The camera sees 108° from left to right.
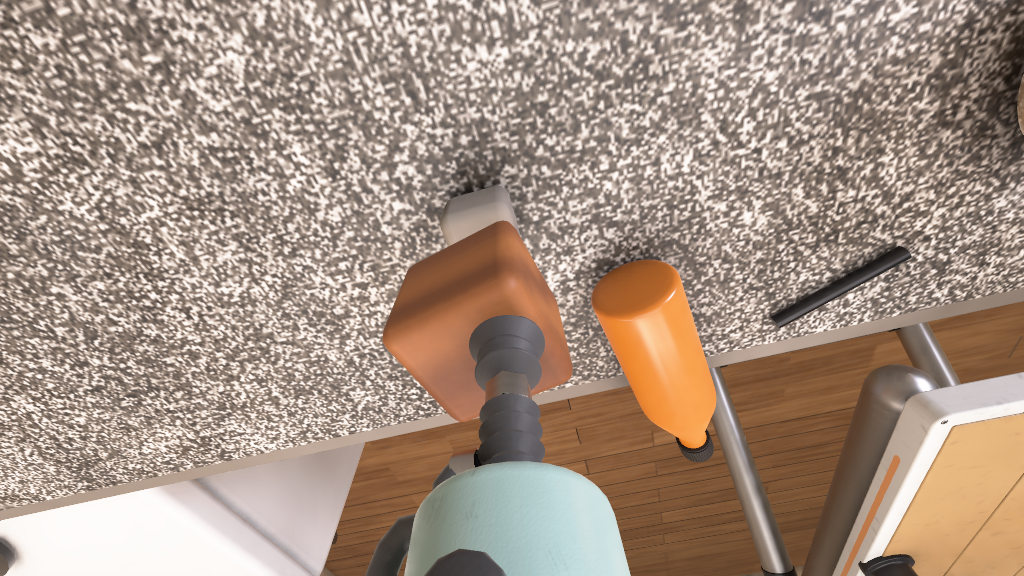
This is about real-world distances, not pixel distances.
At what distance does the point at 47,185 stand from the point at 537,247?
320 millimetres

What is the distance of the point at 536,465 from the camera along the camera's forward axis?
0.07 metres

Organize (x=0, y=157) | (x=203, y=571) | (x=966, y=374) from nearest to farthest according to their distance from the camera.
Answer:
1. (x=0, y=157)
2. (x=203, y=571)
3. (x=966, y=374)

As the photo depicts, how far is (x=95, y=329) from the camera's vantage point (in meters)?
0.30

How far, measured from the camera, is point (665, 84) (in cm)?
22.5

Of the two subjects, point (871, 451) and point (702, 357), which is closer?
point (702, 357)

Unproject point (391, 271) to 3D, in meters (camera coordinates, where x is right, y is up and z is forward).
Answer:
(-0.091, 0.012, 0.284)

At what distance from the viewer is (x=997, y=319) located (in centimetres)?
152.5

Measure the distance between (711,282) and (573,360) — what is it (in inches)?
5.13

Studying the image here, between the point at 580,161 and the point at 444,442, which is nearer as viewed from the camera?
the point at 580,161

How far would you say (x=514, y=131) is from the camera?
0.23m

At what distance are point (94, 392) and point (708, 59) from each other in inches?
21.57

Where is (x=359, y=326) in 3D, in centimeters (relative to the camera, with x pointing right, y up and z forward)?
(-12.5, -3.2, 30.9)

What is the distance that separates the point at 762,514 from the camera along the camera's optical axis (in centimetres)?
73.0

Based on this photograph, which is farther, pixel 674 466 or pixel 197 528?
pixel 674 466

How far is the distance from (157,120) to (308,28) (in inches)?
4.35

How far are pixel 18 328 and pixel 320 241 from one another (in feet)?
0.86

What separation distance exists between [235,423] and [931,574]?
2.592ft

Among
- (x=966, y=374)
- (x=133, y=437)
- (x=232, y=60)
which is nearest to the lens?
(x=232, y=60)

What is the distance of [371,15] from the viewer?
0.663ft

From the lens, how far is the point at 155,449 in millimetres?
379

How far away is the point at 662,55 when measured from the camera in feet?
0.71

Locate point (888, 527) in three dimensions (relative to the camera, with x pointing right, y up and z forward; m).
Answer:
(0.380, -0.242, 0.381)
